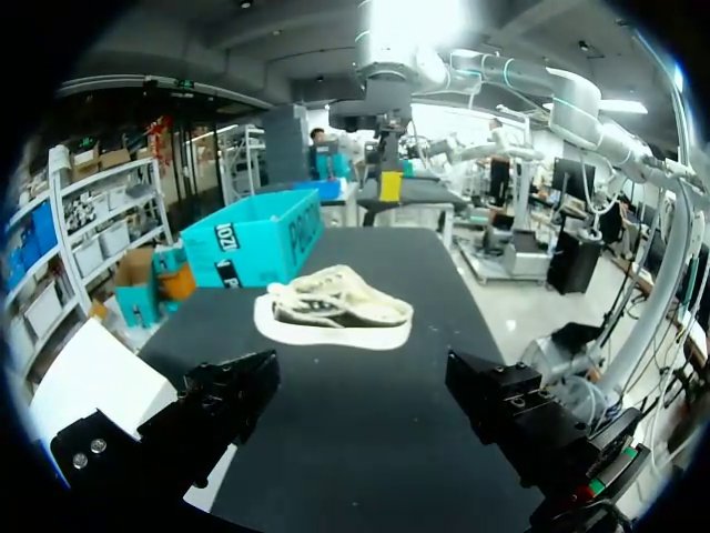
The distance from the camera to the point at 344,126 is 288 millimeters.
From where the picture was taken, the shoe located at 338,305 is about 312 millimeters away.
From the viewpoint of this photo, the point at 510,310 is 1501 millimeters away.
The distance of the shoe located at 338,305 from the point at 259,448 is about 216 millimeters.
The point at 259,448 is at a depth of 199 millimeters.
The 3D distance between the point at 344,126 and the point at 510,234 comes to 2373 millimeters.
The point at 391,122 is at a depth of 255 millimeters.
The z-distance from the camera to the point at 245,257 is 476 millimeters.
